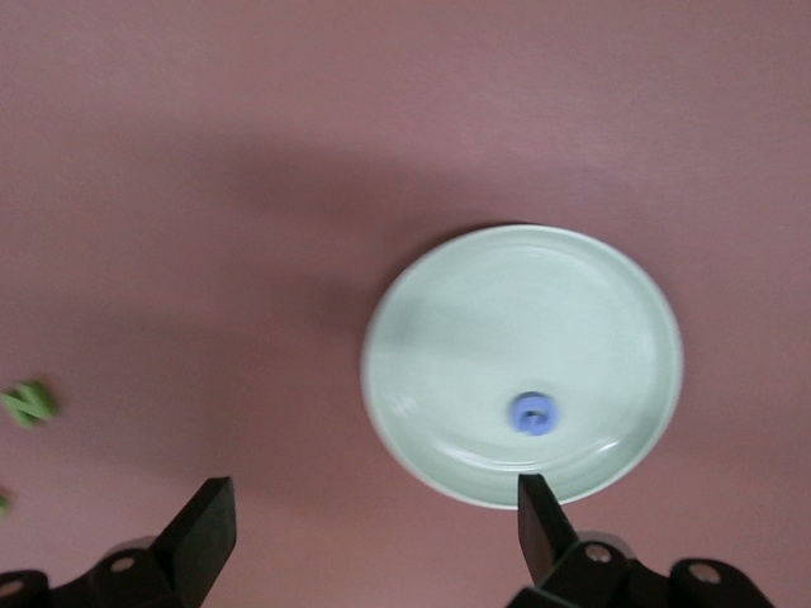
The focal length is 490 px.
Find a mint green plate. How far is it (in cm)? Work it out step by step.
Position in the image: (418, 316)
Endpoints: (361, 367), (681, 367)
Span in pixels = 681 - 361 = 320 px
Real span: about 20.0 cm
Distance from the camera = focal length * real span / span in pixels = 490 * 20.0 / 320 = 30.6 cm
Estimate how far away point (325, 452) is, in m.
0.37
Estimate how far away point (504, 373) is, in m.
0.34
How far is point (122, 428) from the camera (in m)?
0.38
